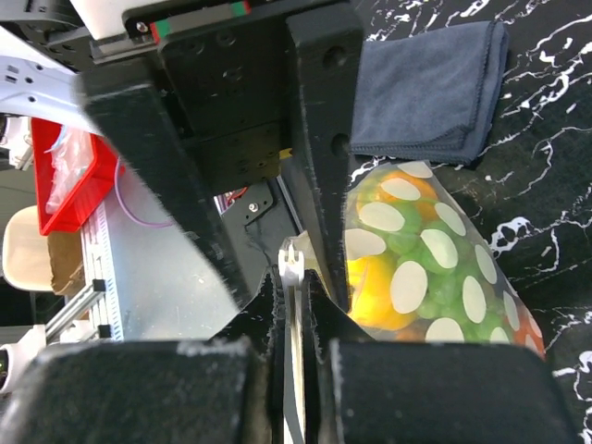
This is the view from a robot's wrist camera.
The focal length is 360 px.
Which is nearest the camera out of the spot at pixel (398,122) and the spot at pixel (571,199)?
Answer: The spot at pixel (571,199)
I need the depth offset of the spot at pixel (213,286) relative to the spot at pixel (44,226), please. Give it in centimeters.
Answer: -27.3 cm
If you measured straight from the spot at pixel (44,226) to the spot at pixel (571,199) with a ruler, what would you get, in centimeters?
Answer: 102.0 cm
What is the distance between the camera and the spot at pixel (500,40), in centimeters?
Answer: 36.6 cm
